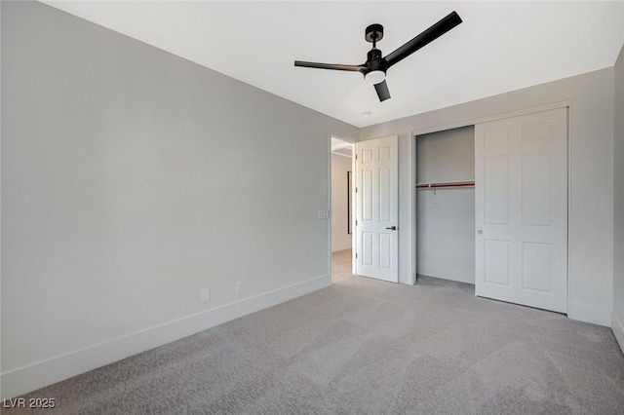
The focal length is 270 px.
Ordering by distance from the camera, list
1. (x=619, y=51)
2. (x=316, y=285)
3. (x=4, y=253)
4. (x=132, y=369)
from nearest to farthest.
(x=4, y=253) → (x=132, y=369) → (x=619, y=51) → (x=316, y=285)

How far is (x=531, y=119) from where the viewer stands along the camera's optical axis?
3172 mm

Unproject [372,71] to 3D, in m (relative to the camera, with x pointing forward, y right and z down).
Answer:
(2.08, 0.47, -1.06)

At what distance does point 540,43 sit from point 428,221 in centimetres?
286

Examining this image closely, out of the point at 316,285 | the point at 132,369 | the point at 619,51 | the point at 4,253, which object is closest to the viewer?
the point at 4,253

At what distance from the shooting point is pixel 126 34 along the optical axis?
220 cm

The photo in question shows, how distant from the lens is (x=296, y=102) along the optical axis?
363cm

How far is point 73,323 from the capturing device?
197 cm

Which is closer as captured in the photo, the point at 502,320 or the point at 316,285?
the point at 502,320

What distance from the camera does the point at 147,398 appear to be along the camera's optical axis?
173 cm

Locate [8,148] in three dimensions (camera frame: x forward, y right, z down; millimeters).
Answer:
(1719, -1953, -379)

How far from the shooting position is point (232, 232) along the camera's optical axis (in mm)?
2928

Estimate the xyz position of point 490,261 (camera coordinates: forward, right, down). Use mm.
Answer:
(3504, 2346, 710)

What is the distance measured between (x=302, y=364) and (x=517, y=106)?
3.74 metres

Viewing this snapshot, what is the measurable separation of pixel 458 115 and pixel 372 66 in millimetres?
2280

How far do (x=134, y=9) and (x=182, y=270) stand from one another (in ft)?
6.97

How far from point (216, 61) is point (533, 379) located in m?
3.72

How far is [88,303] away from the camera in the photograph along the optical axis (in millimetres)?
2027

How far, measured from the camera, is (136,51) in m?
2.27

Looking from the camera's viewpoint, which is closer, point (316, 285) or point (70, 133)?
point (70, 133)

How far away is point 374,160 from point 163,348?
3774 millimetres

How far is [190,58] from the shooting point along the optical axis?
2566 millimetres

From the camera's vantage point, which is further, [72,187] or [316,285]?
[316,285]
